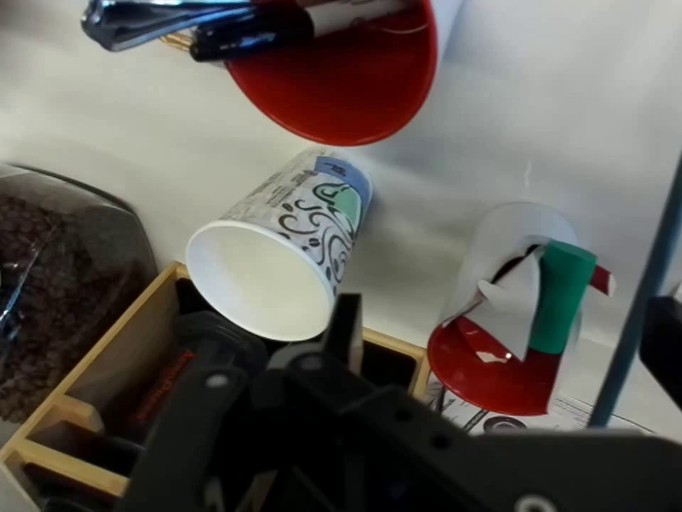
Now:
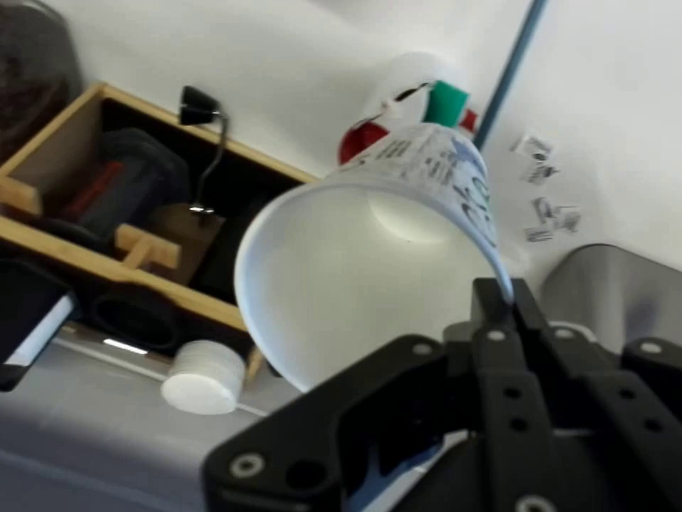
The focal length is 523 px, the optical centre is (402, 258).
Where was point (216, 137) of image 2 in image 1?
hidden
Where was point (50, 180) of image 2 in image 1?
[121, 379]
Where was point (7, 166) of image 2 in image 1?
[68, 379]
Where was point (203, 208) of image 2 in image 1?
hidden
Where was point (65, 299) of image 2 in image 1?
out of view
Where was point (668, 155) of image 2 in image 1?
out of view
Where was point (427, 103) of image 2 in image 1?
[540, 277]
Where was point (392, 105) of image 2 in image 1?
[489, 291]
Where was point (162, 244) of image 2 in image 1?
hidden
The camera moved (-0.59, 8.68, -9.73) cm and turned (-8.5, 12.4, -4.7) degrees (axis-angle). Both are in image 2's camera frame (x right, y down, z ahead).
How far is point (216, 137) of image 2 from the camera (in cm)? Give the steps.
Match in image 1: hidden, so can't triangulate
Estimated depth: about 52.1 cm
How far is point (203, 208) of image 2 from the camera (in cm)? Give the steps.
Match in image 1: hidden, so can't triangulate
Estimated depth: about 55.9 cm
